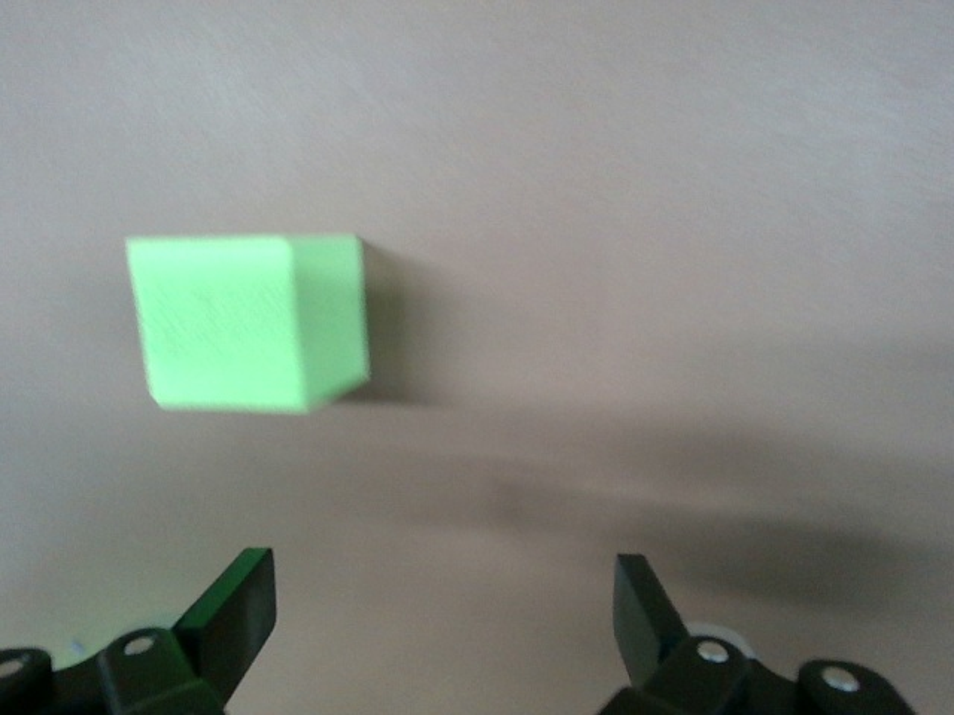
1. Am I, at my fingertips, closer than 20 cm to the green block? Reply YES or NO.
YES.
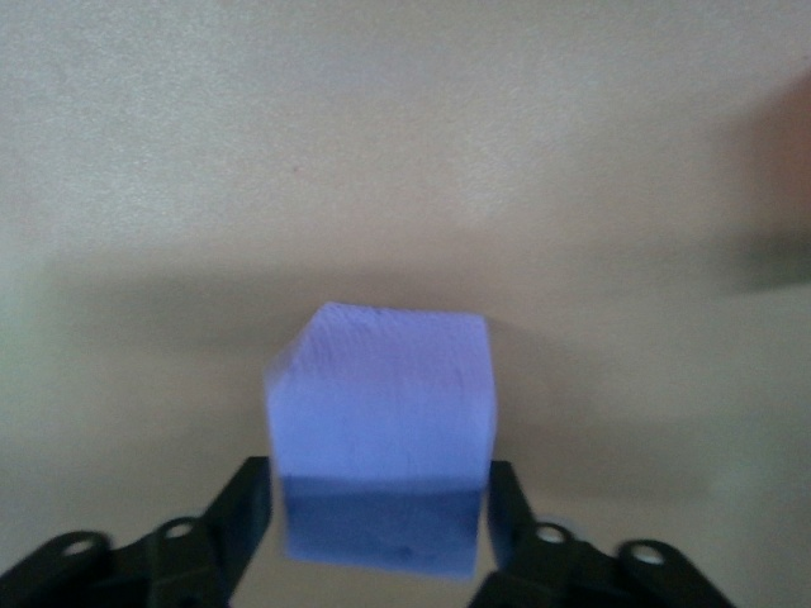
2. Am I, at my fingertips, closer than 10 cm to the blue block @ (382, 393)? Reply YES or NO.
YES.
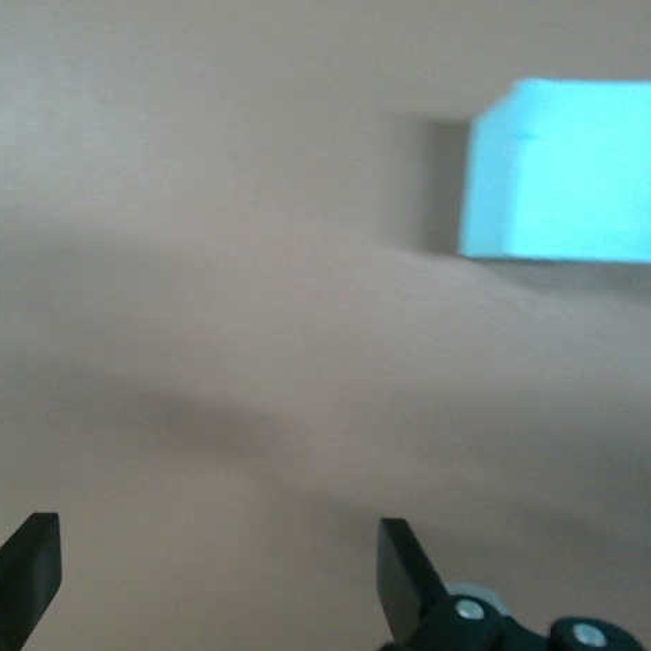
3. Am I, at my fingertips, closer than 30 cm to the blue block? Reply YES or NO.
YES.
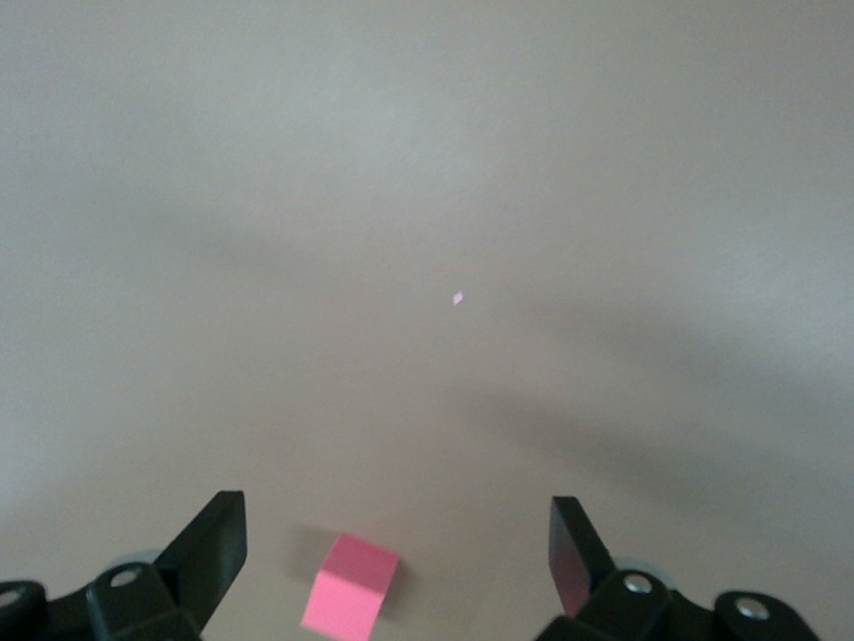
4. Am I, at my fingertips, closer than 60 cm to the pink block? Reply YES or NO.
YES.
